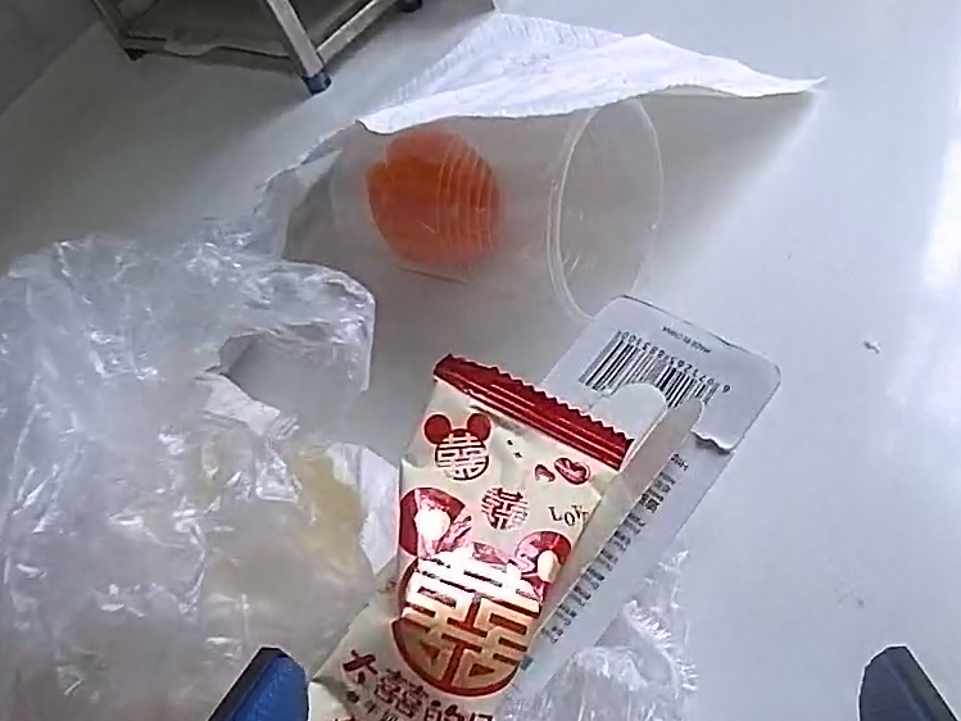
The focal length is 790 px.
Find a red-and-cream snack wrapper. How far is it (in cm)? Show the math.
Position in the image: (503, 471)
Endpoints: (343, 640), (499, 702)
Apparent span = sqrt((499 - 343)^2 + (702 - 640)^2) = 168 px
Real span ≈ 3.3 cm
Distance from the camera = focal length * real span / apparent span = 790 * 3.3 / 168 = 15.5 cm
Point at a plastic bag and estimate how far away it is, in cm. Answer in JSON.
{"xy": [112, 524], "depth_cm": 12.8}
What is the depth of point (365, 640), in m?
0.148
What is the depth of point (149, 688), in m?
0.127
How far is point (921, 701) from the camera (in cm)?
9.5
